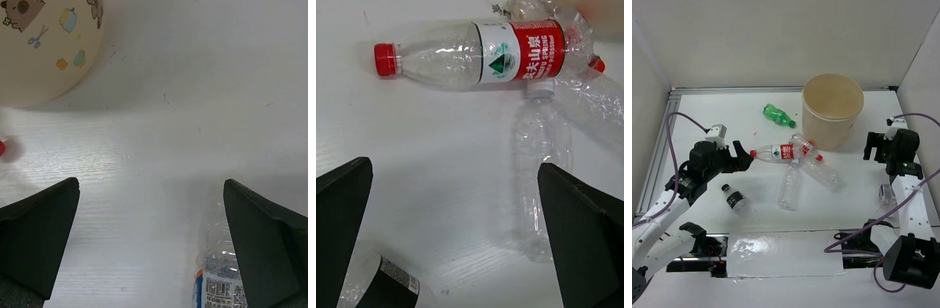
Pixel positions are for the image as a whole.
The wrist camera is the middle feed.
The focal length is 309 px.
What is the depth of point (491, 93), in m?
0.37
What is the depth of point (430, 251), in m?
0.31
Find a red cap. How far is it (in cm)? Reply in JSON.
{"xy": [385, 59], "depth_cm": 29.3}
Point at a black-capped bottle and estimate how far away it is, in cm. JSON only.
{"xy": [383, 295], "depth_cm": 23.5}
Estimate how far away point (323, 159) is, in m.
0.28
